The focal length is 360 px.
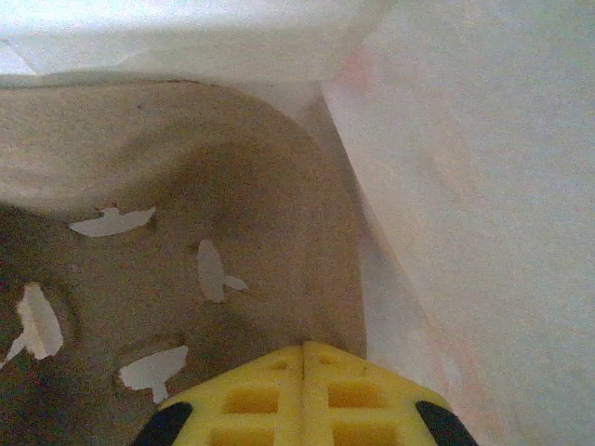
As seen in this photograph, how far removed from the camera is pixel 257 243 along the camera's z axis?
0.110 meters

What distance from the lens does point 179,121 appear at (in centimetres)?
9.7

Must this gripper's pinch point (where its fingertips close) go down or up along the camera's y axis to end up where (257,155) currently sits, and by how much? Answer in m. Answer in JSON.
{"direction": "up", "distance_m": 0.055}

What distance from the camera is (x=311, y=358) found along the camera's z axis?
8.1 centimetres

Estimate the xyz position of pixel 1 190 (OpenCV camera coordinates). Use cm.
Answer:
(-7.3, -0.8, 8.9)

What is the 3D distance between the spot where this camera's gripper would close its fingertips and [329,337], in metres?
0.010

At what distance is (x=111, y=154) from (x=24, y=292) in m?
0.047

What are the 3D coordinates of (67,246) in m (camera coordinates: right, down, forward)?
(-0.067, 0.007, 0.105)

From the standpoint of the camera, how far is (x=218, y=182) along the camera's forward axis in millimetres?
109

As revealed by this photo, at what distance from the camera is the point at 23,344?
99mm

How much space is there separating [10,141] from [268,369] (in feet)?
0.262

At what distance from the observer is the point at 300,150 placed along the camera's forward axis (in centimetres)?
10.3

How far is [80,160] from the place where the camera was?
0.091 metres

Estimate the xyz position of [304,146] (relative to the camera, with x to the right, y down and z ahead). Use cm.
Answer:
(0.2, -2.2, 10.4)

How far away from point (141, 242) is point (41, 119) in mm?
41

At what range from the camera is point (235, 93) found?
0.102 m

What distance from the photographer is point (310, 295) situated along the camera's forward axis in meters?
0.102

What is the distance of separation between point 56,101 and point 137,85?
0.063 feet

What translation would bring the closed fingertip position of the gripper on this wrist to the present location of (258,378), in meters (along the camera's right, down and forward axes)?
(-0.009, -0.004, -0.021)

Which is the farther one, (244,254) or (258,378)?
(244,254)

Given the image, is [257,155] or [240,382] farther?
[257,155]

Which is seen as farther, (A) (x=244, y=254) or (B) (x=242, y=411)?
(A) (x=244, y=254)

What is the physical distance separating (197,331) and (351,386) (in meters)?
0.059

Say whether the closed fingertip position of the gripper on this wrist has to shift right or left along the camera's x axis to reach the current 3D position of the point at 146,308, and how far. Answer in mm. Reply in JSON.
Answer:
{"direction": "left", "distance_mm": 47}

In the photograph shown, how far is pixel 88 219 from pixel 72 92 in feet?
0.113
